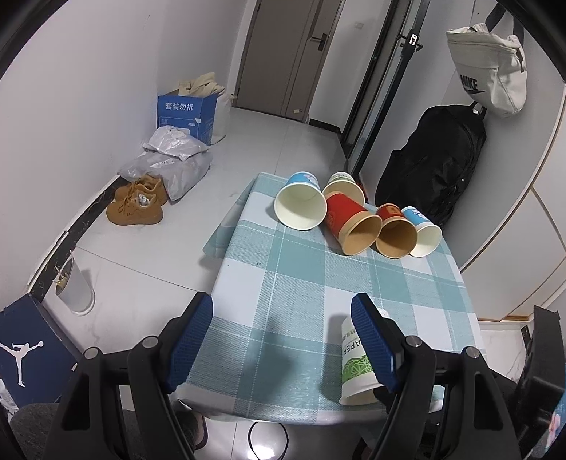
Prompt: Depth order question: does pixel (x=351, y=167) come after pixel (x=168, y=159) going away from the camera? (Y/N)
Response: Y

Prompt: distance from camera to pixel (x=355, y=119)? A rough figure will do. Spell it out.
Response: one thousand eight hundred fifty-seven millimetres

Prompt: please estimate depth for pixel (x=437, y=345)
A rough figure will do. Spell it out.
Response: two hundred twenty millimetres

